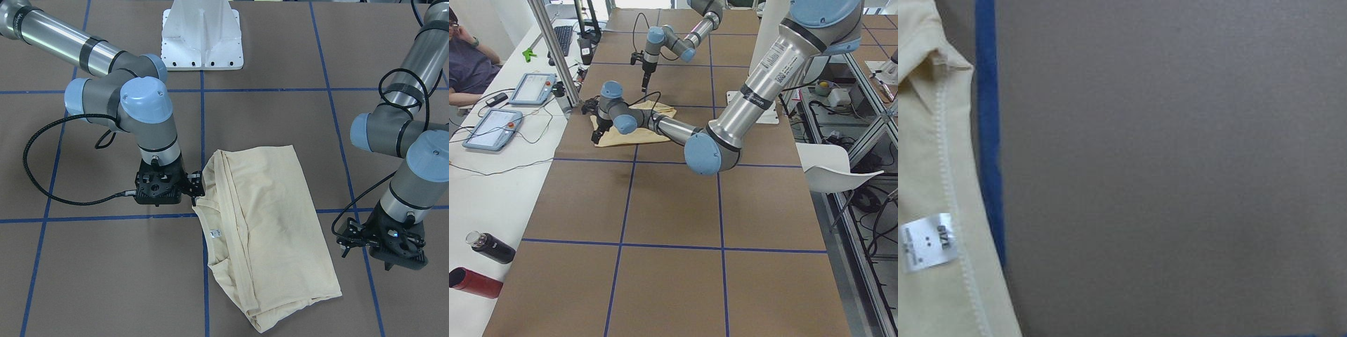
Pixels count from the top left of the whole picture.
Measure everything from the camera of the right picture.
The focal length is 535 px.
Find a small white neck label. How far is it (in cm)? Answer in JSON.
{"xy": [930, 243], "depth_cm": 23.0}
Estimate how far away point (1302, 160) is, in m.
0.225
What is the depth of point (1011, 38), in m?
0.252
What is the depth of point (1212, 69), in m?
0.239
